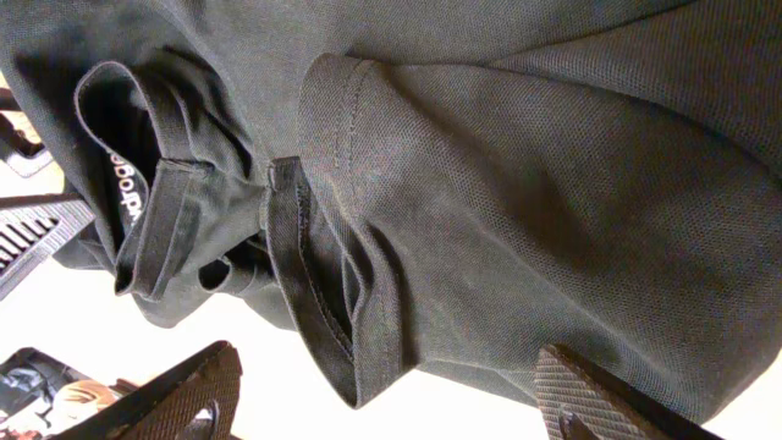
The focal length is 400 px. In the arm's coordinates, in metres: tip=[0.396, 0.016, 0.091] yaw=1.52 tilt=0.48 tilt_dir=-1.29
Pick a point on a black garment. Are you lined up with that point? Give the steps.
Black garment: at (504, 169)
Spot straight below the gripper: (444, 264)
Error right in the image: about 0.012 m
Error up in the image: about 0.033 m
Image right, in the arm's axes = (cos(yaw), sin(yaw)) = (cos(1.52), sin(1.52)) = (0.051, 0.999)
Image up, in the arm's axes = (-sin(yaw), cos(yaw)) = (-0.999, 0.051)
Move = error right * image right + error up * image up = 0.012 * (0.051, 0.999) + 0.033 * (-0.999, 0.051) = (-0.032, 0.014) m
Goal = tip + move = (0.396, 0.016) + (-0.032, 0.014) = (0.364, 0.030) m
Length of the move = sqrt((-0.032)^2 + 0.014^2) = 0.035 m
Lined up (within 0.02 m)? 0.035 >= 0.02, so no
